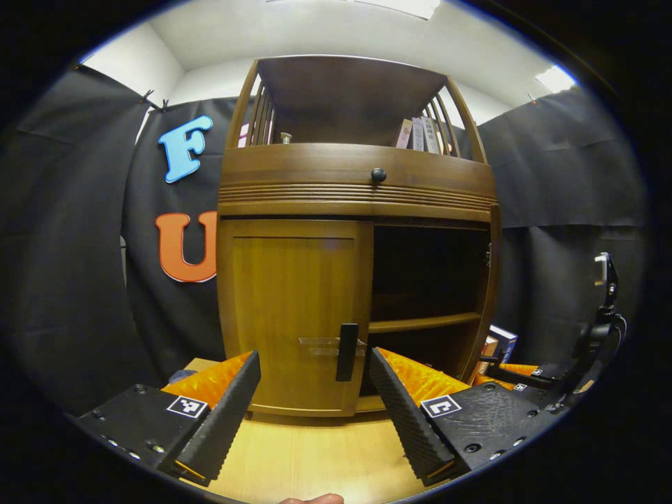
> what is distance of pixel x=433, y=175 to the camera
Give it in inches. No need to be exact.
14 inches
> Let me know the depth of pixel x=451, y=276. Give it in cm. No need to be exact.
54 centimetres
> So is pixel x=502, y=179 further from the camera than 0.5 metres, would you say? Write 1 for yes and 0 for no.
1
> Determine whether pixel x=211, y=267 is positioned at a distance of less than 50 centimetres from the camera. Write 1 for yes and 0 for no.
0
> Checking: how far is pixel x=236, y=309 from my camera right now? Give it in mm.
342 millimetres
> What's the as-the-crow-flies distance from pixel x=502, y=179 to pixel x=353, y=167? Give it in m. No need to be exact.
1.07 metres
